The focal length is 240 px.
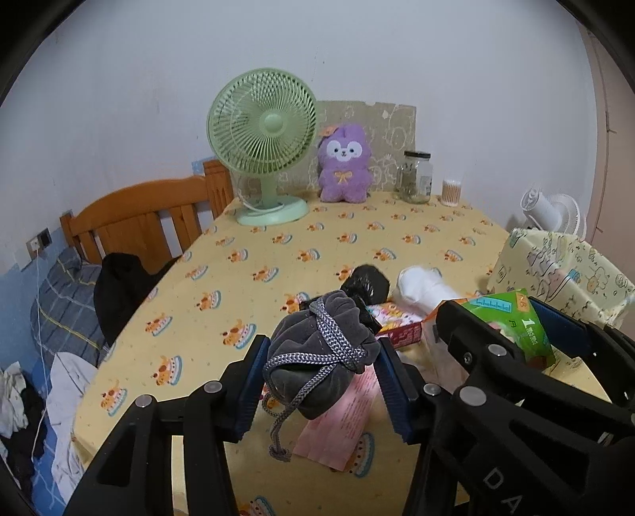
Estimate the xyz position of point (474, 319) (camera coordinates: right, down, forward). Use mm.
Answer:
(61, 17, 83)

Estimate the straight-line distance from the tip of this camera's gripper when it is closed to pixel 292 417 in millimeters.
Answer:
84

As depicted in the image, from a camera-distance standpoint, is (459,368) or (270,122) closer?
(459,368)

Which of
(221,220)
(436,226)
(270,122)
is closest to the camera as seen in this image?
(270,122)

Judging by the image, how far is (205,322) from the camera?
25.9 cm

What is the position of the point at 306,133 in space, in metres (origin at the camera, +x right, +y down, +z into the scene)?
(-0.026, -0.281, 0.418)

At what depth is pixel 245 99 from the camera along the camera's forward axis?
1.050ft

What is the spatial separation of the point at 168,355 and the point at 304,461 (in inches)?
6.94

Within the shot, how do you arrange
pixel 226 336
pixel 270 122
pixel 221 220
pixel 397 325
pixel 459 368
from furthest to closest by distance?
pixel 221 220 → pixel 270 122 → pixel 226 336 → pixel 397 325 → pixel 459 368

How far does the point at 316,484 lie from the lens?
0.12 m

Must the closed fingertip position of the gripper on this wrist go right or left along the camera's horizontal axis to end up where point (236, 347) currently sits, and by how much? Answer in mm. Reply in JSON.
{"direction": "left", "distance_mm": 84}

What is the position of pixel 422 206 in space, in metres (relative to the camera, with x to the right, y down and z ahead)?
(0.269, -0.187, 0.583)

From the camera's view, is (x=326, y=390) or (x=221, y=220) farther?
(x=221, y=220)

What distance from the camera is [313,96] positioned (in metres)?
0.38

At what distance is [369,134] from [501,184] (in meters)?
0.51

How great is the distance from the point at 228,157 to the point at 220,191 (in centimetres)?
31.6

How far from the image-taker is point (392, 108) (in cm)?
55.0

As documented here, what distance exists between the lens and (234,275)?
34.1 centimetres

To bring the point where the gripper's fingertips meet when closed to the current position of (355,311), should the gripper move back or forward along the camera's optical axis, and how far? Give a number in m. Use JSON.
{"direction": "back", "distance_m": 0.024}

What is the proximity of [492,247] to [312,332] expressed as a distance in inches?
17.35

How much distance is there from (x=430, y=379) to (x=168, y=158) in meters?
0.85

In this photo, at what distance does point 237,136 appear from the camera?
0.35 meters

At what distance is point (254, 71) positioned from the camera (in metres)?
0.30

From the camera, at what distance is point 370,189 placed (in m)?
0.69

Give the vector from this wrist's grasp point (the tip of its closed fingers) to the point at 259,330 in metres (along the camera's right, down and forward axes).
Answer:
(-0.064, 0.021, 0.117)

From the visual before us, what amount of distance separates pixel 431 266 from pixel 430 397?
308 millimetres

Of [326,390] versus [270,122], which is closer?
[326,390]
